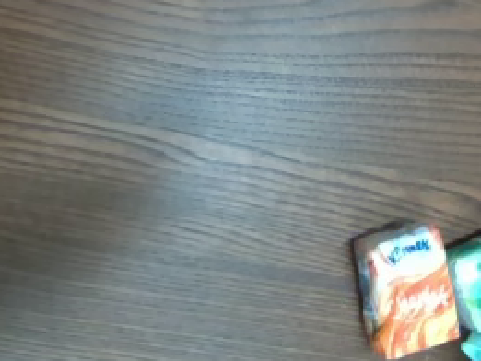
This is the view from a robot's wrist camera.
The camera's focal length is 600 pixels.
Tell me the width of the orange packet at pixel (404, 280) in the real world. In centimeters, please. 5.4 centimeters.
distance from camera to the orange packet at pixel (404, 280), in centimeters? 36.2 centimeters.
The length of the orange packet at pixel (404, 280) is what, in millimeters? 78 millimeters.
